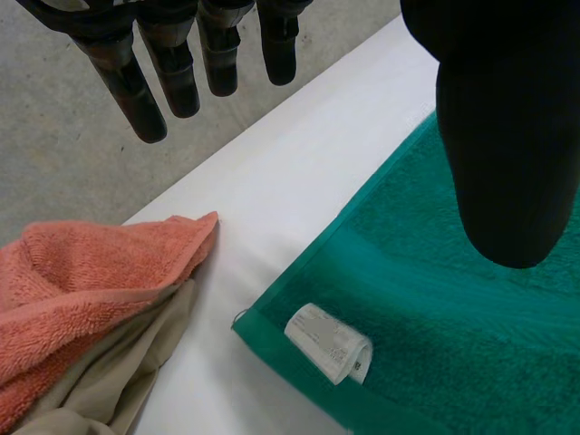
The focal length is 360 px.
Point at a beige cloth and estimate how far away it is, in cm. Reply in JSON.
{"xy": [108, 390], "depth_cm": 21.8}
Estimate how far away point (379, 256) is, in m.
0.238
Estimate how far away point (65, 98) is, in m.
0.541
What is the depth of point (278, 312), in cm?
24.3
